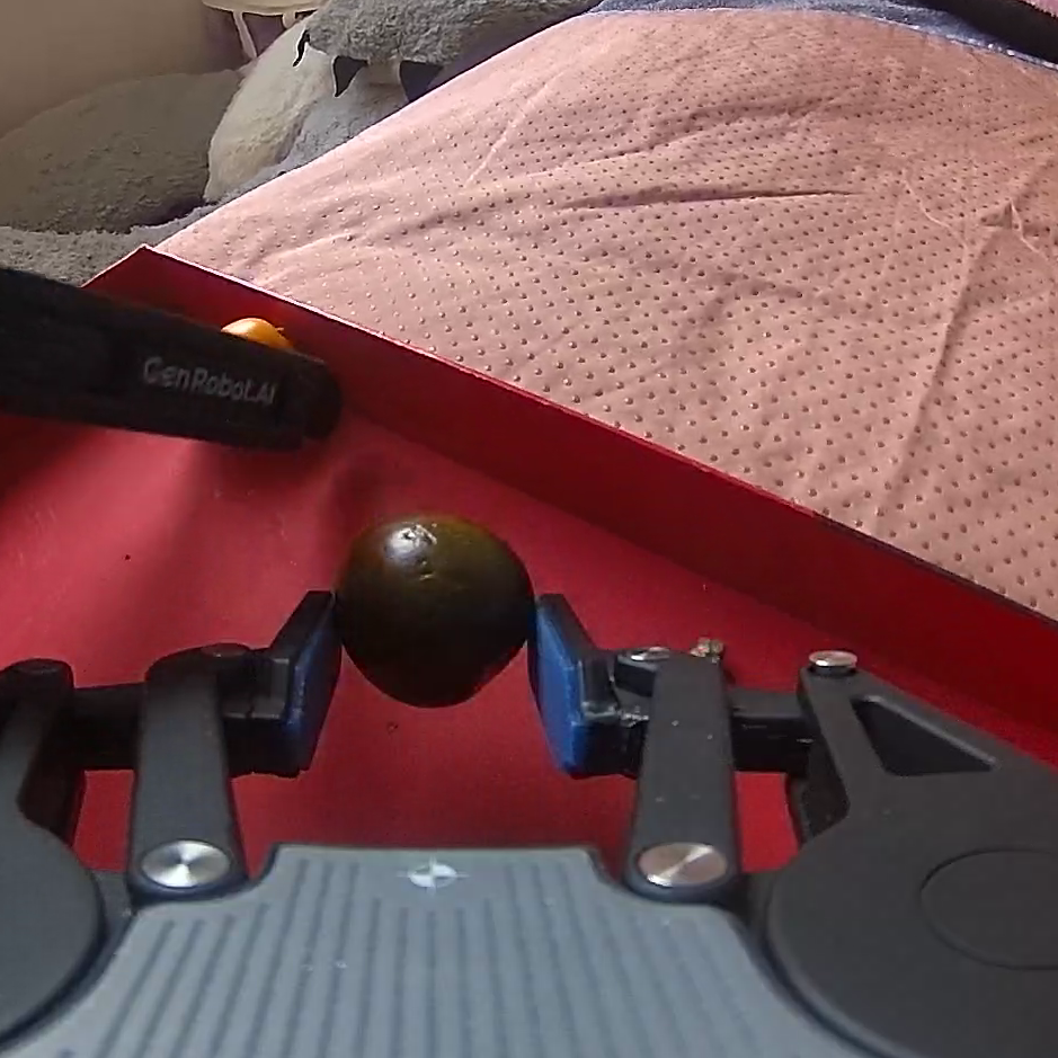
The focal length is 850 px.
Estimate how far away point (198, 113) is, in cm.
96.0
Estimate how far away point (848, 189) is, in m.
0.30
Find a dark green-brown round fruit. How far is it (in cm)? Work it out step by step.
Pixel: (434, 597)
Edges: (361, 671), (496, 536)
Span in pixels = sqrt((496 - 361)^2 + (671 - 536)^2) = 191 px
Actual span ≈ 3.0 cm
Depth = focal length * actual span / span in pixels = 850 * 3.0 / 191 = 13.4 cm
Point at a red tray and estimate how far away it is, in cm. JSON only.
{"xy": [101, 552], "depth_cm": 22.7}
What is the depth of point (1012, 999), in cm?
3.5
